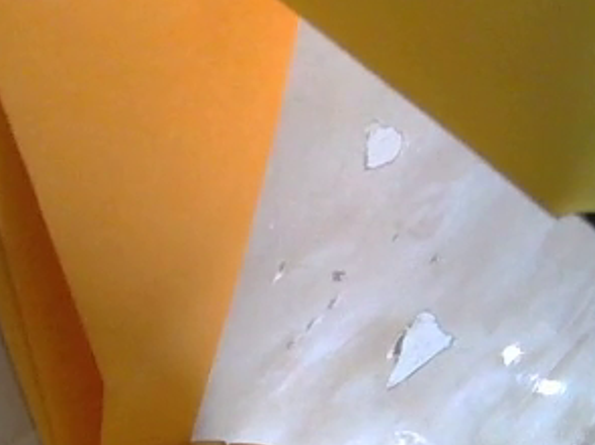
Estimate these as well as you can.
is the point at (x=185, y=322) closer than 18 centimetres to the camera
Yes

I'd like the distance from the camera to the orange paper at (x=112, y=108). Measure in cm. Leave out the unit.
6.5

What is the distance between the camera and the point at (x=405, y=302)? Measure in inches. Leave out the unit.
4.7

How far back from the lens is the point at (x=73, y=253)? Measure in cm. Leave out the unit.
6.9

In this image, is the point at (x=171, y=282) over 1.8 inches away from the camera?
Yes

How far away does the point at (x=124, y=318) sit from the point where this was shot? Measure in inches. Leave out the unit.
3.0

